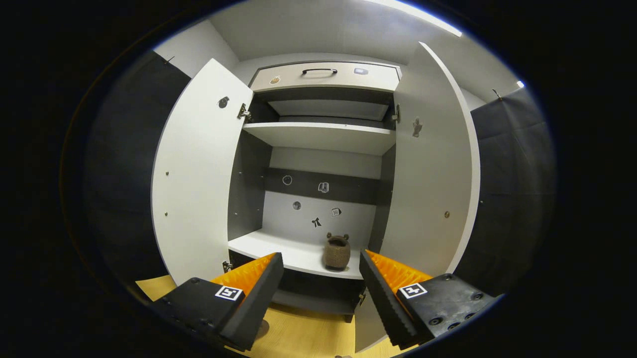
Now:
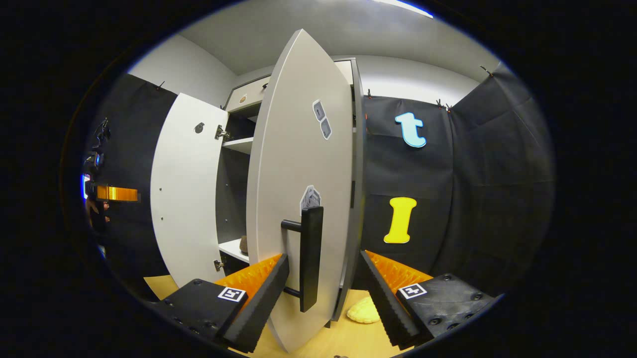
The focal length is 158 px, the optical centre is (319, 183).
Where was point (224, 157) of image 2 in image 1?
[241, 140]
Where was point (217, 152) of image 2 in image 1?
[237, 134]
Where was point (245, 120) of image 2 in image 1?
[264, 103]
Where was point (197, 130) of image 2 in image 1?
[220, 104]
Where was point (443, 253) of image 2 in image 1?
hidden
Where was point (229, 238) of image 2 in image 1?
[237, 234]
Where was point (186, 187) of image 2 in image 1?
[199, 172]
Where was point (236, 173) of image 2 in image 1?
[247, 160]
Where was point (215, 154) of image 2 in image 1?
[234, 136]
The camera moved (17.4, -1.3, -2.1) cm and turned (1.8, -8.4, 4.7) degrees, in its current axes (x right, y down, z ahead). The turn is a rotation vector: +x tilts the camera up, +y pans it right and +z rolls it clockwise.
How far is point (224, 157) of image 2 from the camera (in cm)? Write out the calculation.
In image 1: (241, 140)
Lens distortion: too large to triangulate
Depth: about 53.9 cm
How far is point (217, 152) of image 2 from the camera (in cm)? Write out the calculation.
In image 1: (237, 134)
Lens distortion: too large to triangulate
Depth: about 49.7 cm
